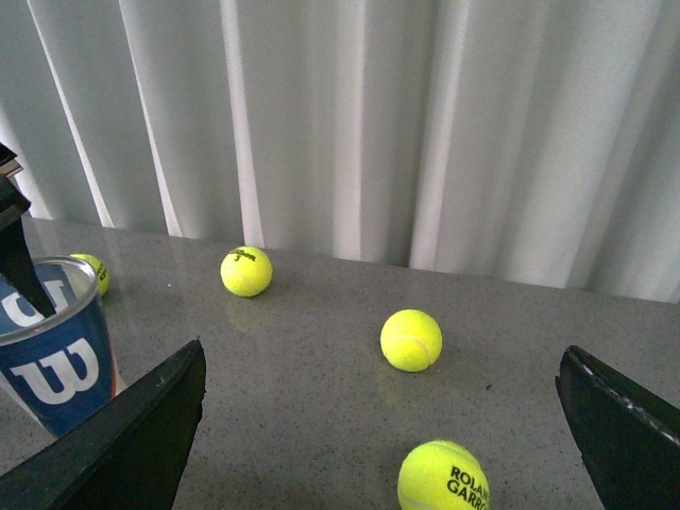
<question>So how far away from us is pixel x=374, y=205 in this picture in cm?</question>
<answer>63.2</answer>
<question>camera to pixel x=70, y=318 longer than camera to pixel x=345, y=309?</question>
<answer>No</answer>
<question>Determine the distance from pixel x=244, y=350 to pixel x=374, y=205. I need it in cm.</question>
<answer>28.2</answer>
